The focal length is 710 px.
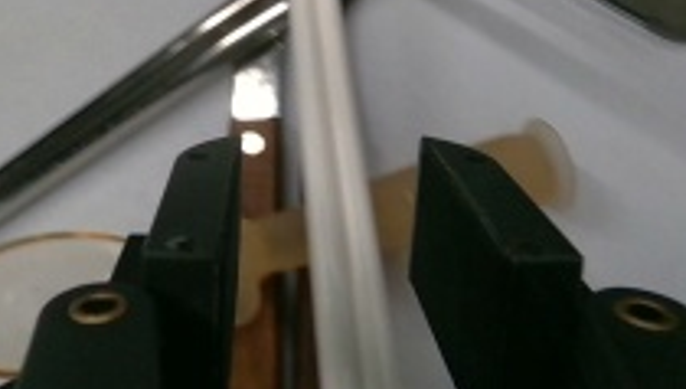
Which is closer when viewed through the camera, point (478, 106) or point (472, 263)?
point (472, 263)

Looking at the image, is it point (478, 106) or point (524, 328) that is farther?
point (478, 106)

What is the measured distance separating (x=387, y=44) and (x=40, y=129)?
9.8cm

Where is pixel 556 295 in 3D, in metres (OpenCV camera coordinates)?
(0.021, 0.010, 0.074)

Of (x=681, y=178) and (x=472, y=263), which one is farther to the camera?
(x=681, y=178)

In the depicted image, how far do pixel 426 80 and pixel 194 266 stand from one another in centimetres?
12.8

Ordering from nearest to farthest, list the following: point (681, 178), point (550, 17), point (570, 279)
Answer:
point (570, 279) < point (681, 178) < point (550, 17)

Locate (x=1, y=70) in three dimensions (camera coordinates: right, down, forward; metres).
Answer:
(-0.099, -0.036, 0.194)

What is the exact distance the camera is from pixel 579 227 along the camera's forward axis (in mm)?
171

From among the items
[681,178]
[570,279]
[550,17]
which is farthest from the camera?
[550,17]

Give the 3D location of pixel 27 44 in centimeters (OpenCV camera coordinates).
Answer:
(-9.3, -4.4, 19.8)

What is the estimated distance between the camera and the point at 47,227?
0.563ft

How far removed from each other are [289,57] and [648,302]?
13.3 cm

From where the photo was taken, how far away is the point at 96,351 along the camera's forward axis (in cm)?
6.3

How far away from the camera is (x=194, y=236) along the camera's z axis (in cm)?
7.8

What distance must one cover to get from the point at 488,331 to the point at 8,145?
0.491 ft

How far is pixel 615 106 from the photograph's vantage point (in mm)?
186

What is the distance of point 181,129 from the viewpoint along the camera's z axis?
0.603 ft

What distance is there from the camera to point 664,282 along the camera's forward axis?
0.542 ft

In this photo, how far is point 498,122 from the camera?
0.18 meters

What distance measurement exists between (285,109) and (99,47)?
0.199 feet

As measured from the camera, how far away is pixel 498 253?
0.08 meters
